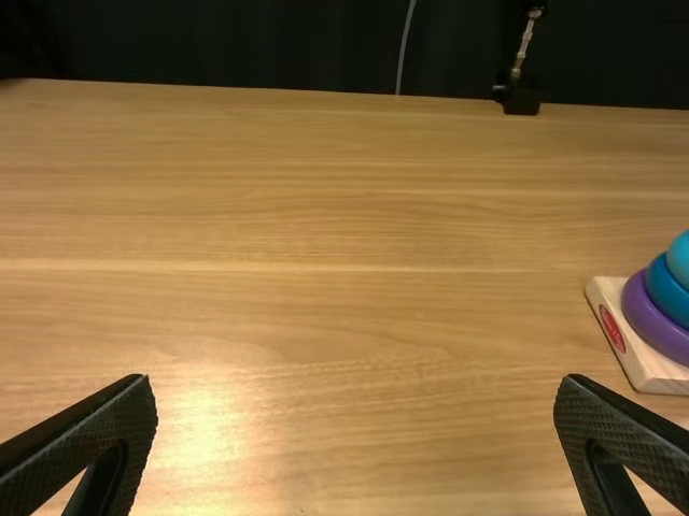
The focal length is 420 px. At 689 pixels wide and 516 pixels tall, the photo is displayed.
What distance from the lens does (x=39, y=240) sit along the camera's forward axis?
0.318 meters

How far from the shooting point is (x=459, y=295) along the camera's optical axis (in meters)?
0.302

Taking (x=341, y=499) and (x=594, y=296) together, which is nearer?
(x=341, y=499)

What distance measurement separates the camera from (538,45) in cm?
58.4

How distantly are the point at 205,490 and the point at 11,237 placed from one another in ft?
0.853

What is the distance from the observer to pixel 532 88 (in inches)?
21.40

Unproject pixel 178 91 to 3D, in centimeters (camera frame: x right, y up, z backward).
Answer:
(-22.3, 21.5, -54.8)

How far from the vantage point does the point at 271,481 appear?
200 mm

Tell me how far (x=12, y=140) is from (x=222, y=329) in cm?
35.4

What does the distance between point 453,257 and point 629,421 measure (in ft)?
0.893

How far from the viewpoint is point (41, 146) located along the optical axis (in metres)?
0.424

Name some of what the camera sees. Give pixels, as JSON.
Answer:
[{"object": "purple ring", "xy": [652, 328]}]

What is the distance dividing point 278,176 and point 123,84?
31.9 centimetres

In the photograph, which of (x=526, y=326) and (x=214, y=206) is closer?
(x=526, y=326)

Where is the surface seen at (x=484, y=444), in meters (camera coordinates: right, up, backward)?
(0.072, -0.099, -0.220)

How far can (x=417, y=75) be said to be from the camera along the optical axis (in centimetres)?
58.1

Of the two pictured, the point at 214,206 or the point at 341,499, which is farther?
the point at 214,206

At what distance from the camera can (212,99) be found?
53.7cm
